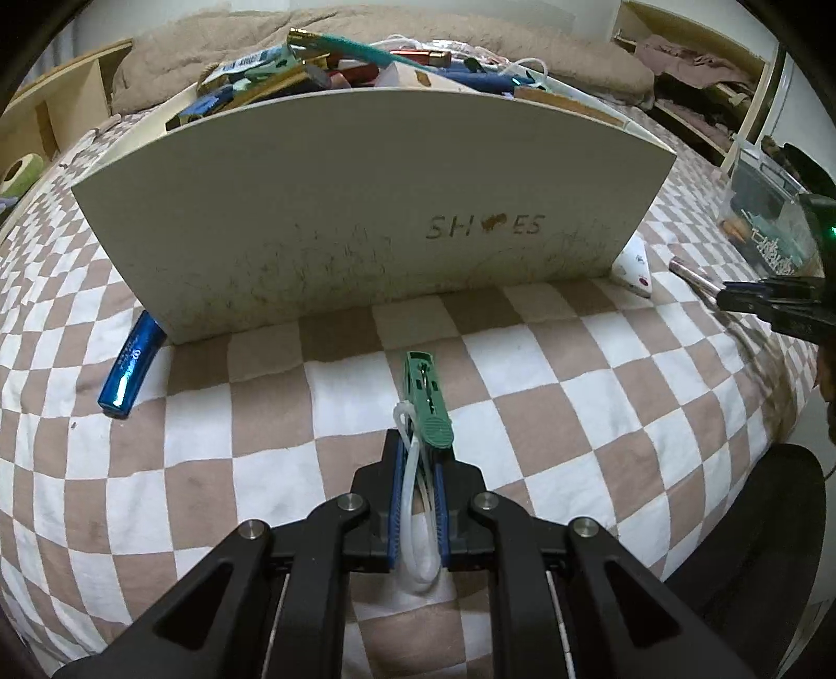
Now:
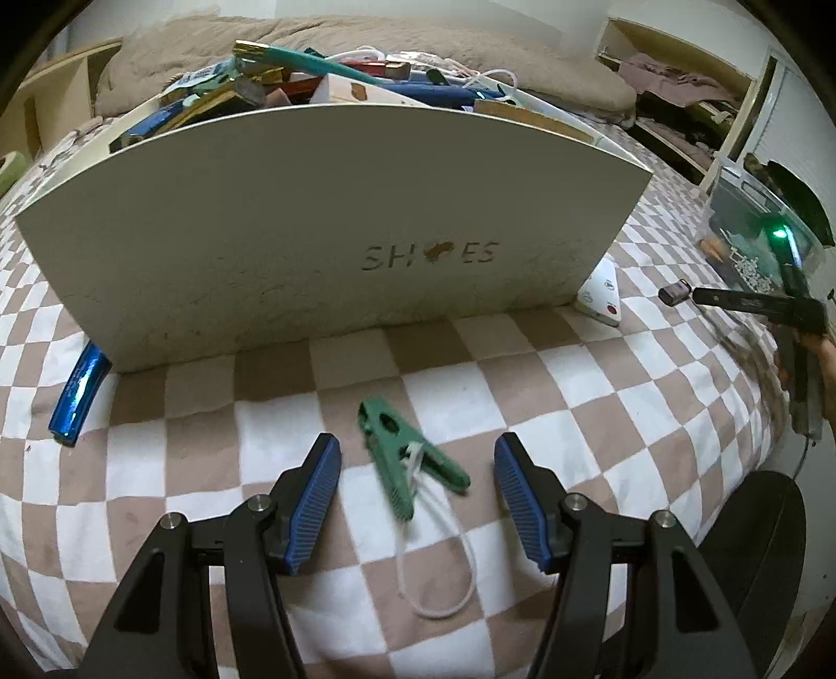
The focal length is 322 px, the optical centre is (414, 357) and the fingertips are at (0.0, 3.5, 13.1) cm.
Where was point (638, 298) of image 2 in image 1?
[667, 273]
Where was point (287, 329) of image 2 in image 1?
[350, 296]
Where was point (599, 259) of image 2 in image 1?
[629, 236]
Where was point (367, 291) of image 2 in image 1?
[427, 260]
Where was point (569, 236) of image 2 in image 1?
[604, 214]
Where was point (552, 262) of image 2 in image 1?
[588, 237]
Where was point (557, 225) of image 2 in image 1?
[594, 202]
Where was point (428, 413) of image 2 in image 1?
[488, 370]
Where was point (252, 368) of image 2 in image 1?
[319, 331]
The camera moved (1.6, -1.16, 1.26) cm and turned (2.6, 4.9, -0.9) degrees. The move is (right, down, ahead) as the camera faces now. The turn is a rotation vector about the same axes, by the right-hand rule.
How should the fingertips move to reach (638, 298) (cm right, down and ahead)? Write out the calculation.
Match in image 1: (667, 273)
Lens distortion: too large to triangulate
Estimated depth: about 22.7 cm
Right of the camera: about 19.5 cm
Down from the camera: about -5.2 cm
Offset = (right, down, depth) - fingertips = (19.5, -5.2, 22.7) - (0.0, 3.5, 13.1) = (19.5, -8.7, 9.6) cm
Between the fingers? no
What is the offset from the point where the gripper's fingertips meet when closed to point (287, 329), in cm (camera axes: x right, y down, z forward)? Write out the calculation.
Match in image 1: (350, 296)
Lens distortion: too large to triangulate
Estimated depth: about 14.7 cm
Right of the camera: about -6.2 cm
Down from the camera: about -1.4 cm
Offset = (right, down, depth) - fingertips = (-6.2, -1.4, 14.7) - (0.0, 3.5, 13.1) = (-6.2, -4.9, 1.6) cm
Between the fingers? no
